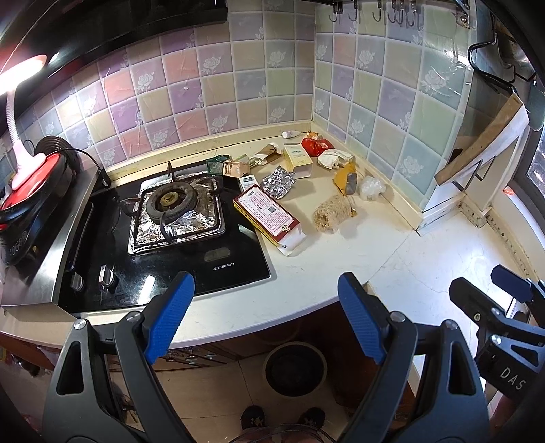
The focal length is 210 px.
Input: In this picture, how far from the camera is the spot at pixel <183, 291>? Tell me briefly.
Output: 10 cm, roughly.
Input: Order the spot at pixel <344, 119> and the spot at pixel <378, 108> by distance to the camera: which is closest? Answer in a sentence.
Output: The spot at pixel <378, 108> is the nearer one.
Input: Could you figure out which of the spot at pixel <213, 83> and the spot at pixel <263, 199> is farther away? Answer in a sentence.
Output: I think the spot at pixel <213, 83>.
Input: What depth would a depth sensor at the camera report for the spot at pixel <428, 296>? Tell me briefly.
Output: Looks like 28 cm.
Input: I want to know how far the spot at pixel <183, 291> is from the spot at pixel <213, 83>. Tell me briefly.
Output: Close to 62 cm.
